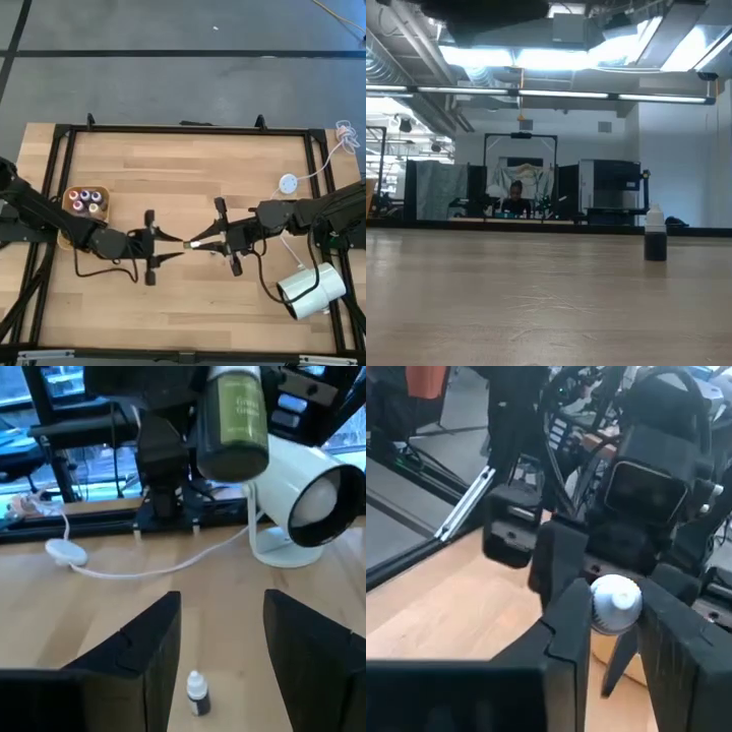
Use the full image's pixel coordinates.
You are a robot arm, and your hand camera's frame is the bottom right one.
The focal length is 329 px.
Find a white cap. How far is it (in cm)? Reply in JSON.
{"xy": [614, 600], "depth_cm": 9.1}
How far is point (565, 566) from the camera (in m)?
0.192
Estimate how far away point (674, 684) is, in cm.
6.9
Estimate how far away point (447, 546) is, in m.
0.539
